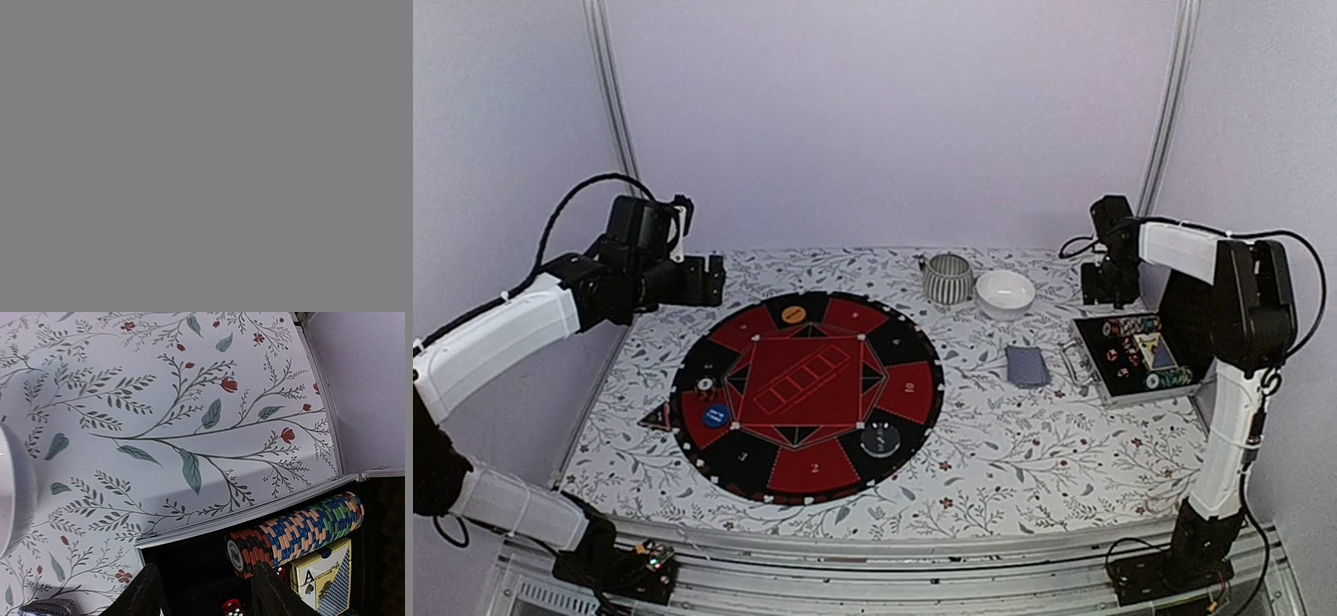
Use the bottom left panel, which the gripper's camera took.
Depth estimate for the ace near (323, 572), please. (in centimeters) 15.8 cm
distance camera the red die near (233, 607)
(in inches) 6.3 in
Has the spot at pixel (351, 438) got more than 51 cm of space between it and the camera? no
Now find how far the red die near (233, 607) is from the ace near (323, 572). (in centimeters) 8.6 cm
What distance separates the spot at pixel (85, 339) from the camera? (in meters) 0.182 m
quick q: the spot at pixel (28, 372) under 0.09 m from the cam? no
